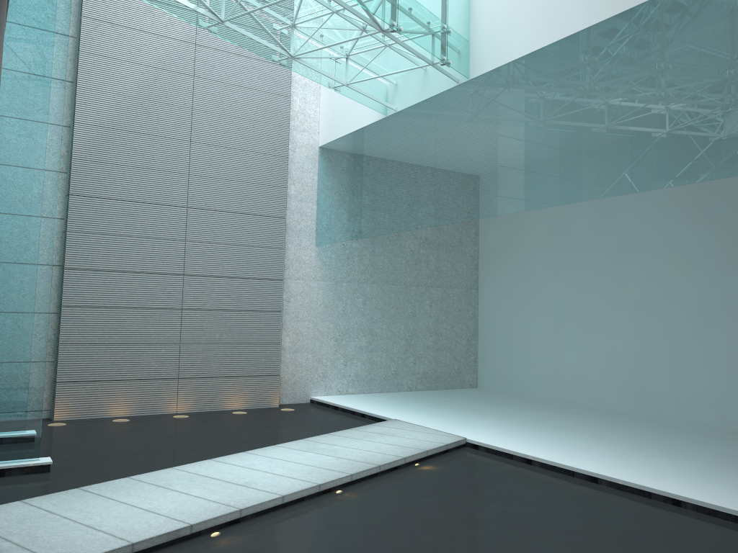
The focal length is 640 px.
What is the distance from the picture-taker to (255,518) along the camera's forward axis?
2.86 metres

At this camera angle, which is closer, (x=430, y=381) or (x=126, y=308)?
(x=126, y=308)

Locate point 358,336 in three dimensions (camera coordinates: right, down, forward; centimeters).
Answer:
(-11, 90, 698)

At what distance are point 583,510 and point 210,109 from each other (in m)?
4.69

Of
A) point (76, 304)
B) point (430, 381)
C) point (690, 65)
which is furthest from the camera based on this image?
point (430, 381)

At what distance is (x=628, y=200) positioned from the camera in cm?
623

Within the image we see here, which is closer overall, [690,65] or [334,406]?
[690,65]

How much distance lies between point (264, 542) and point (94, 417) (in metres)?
3.34

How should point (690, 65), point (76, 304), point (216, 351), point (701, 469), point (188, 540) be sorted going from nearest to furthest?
point (188, 540)
point (690, 65)
point (701, 469)
point (76, 304)
point (216, 351)

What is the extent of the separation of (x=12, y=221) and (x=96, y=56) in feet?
8.18

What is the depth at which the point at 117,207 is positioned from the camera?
5.54 meters

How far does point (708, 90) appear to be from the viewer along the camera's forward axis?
3.24 meters

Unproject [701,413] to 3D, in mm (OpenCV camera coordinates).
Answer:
(2846, 1364, 5466)

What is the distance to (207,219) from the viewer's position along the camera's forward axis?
596cm

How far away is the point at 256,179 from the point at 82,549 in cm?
435

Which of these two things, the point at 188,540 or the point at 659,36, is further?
the point at 659,36

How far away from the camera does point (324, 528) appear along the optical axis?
2.75 metres

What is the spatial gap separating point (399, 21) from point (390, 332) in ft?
12.9

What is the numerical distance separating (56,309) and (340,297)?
2770mm

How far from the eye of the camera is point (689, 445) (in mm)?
4507

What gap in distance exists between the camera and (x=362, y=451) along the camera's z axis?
159 inches

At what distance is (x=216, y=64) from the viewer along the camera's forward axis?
241 inches

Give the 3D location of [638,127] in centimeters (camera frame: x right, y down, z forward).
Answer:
(150, -71, 356)
